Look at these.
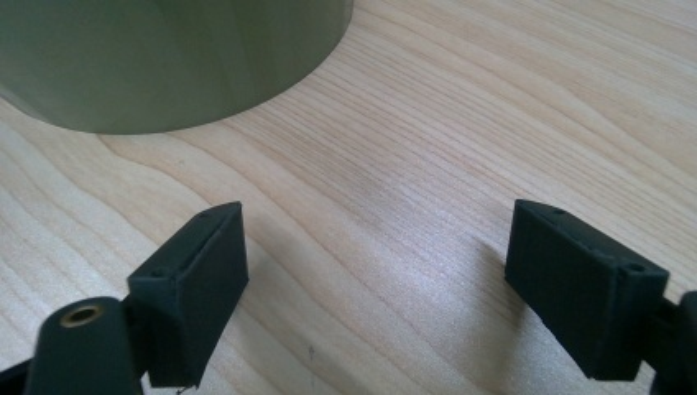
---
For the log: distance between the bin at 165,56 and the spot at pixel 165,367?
Just about 3.3 in.

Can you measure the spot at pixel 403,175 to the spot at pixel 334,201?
They're about 1.0 in apart.

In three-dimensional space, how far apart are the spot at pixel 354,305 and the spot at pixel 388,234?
The distance is about 0.9 in.

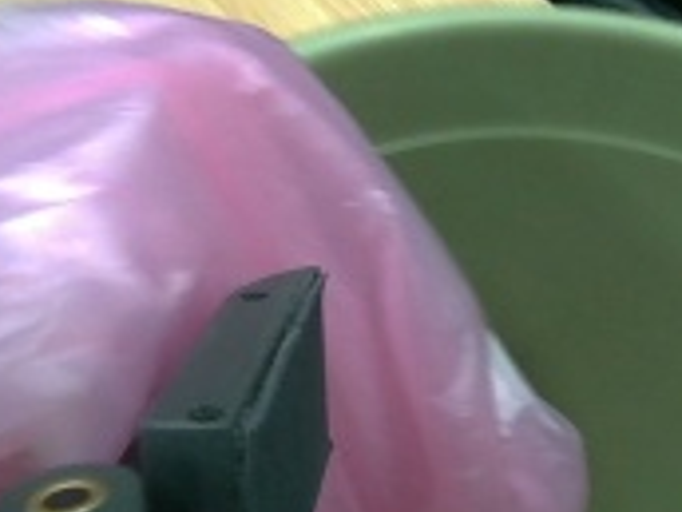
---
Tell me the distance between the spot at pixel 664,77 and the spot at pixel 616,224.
My estimate is 1.7 in.

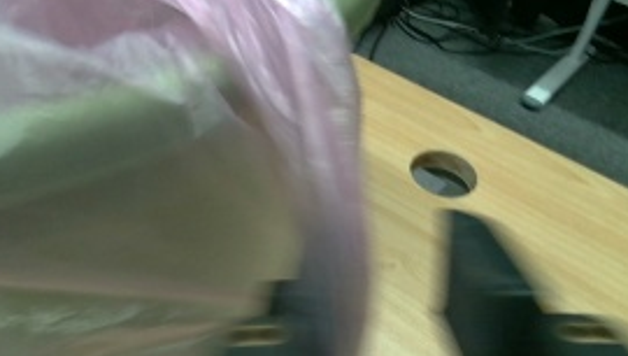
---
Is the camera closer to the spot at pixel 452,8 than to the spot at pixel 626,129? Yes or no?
No.

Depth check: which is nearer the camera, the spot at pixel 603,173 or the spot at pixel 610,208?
The nearer one is the spot at pixel 610,208.

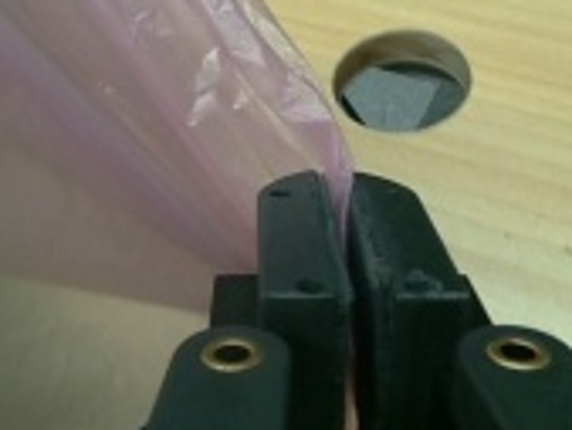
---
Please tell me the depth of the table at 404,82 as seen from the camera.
The depth is 10.8 in.

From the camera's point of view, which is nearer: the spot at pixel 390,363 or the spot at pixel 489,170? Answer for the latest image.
The spot at pixel 390,363 is in front.

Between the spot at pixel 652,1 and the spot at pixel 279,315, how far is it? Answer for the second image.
It comes to 66.6 in.

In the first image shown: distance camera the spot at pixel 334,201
4.5 in or so.

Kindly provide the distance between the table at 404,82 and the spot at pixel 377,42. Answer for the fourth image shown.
That's roughly 0.8 in.

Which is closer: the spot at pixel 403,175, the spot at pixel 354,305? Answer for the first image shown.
It looks like the spot at pixel 354,305 is nearer.

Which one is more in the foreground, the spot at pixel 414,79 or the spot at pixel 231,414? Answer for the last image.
It's the spot at pixel 231,414.

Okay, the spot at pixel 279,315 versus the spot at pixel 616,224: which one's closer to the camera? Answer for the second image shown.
The nearer one is the spot at pixel 279,315.

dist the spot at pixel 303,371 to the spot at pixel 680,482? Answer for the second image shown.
Approximately 8.0 in.

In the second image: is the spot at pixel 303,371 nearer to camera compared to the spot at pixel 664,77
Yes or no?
Yes.

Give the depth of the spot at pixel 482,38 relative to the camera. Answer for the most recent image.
About 10.7 in.

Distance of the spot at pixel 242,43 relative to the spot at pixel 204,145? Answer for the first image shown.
It comes to 1.5 in.

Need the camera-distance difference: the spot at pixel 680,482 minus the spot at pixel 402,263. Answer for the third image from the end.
It's 4.4 in farther away.

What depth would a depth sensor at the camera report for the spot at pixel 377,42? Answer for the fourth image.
It's about 11.1 in away.

